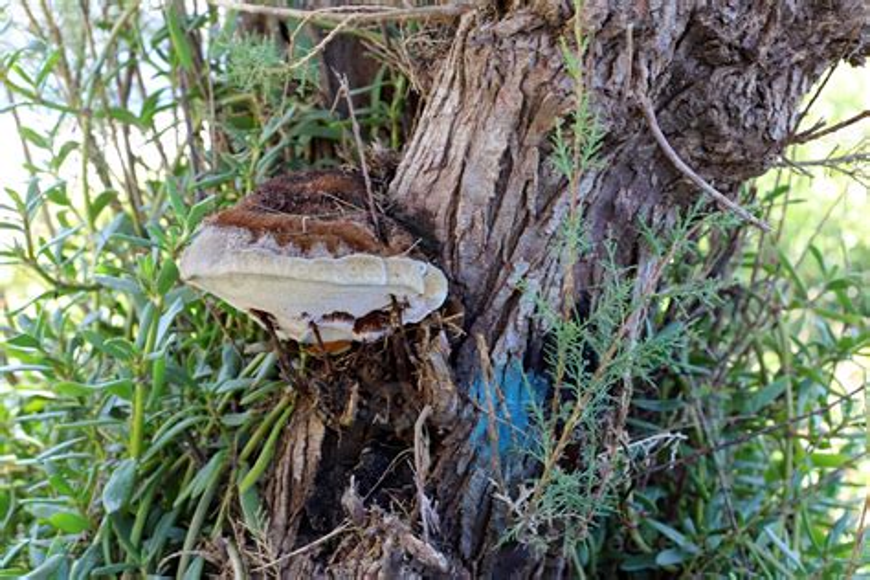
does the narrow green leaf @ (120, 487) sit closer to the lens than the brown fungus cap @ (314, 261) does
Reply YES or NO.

NO

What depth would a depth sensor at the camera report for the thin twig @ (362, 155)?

45.5 inches

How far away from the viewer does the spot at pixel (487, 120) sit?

45.3 inches

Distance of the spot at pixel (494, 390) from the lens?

45.8 inches

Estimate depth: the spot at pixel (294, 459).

47.2 inches

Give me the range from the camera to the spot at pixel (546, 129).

44.5 inches

